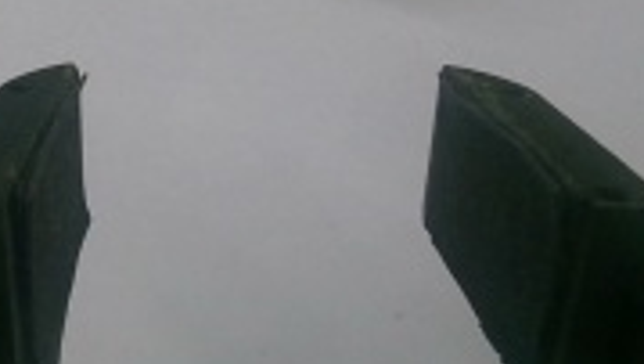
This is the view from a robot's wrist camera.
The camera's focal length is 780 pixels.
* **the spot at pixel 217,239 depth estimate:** 0.21 meters
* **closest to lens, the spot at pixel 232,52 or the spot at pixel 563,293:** the spot at pixel 563,293
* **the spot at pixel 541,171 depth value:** 0.08 meters
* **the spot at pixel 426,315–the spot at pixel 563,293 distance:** 0.12 meters
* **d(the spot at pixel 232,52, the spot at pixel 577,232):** 0.19 meters
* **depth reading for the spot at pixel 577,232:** 0.08 meters
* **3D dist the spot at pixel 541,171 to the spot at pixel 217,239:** 0.14 meters
